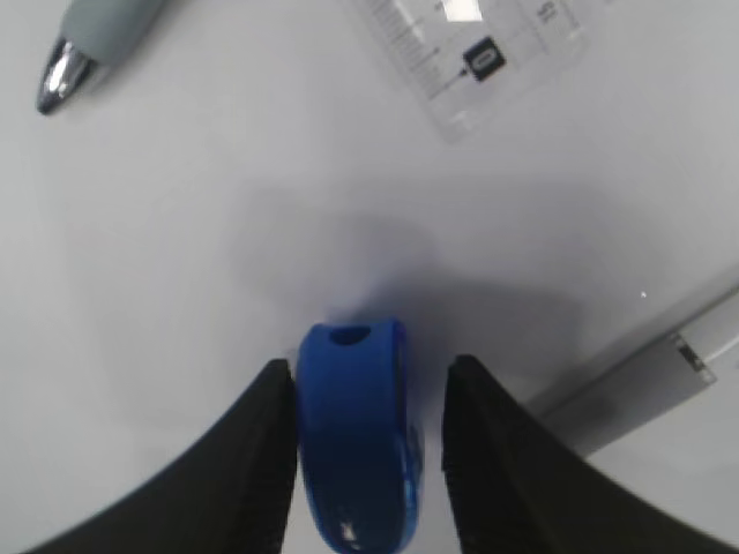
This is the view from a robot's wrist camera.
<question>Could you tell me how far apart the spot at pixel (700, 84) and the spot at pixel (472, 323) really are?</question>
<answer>2.4 inches</answer>
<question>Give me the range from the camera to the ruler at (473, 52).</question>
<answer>4.1 inches</answer>
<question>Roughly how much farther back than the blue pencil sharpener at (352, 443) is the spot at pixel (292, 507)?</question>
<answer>2.1 inches</answer>
